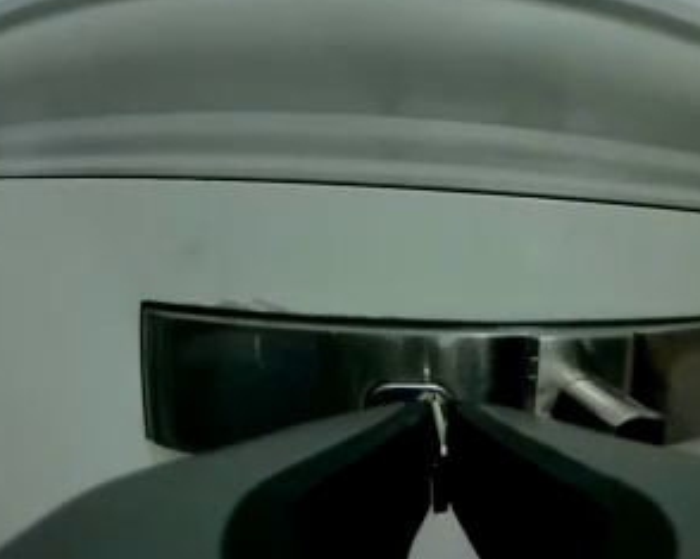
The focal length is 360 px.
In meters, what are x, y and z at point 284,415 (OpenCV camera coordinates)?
(-0.029, 0.057, 0.153)

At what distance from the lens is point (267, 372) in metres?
0.152

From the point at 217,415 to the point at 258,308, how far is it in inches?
2.00

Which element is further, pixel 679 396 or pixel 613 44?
pixel 679 396

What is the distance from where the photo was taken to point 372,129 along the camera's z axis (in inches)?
5.74

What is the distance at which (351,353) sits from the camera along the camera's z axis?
0.148 metres

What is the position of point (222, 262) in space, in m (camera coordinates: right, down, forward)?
(-0.057, -0.007, 0.162)

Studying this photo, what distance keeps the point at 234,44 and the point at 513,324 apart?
17.4cm

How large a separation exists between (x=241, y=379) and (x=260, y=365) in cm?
1.1

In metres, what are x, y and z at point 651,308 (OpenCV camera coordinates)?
(0.148, 0.019, 0.141)

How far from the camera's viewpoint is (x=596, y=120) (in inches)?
5.07

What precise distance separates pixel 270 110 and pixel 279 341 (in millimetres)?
98

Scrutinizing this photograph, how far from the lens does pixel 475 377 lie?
5.62 inches

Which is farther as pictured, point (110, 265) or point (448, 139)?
point (110, 265)

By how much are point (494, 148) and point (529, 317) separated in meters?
0.079

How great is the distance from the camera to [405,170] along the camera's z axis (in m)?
0.149

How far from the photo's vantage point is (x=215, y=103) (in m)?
0.150

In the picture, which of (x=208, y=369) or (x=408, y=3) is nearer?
(x=408, y=3)

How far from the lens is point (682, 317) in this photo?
5.46 inches

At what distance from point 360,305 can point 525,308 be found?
0.073 metres

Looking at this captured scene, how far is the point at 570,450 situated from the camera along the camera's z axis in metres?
0.065
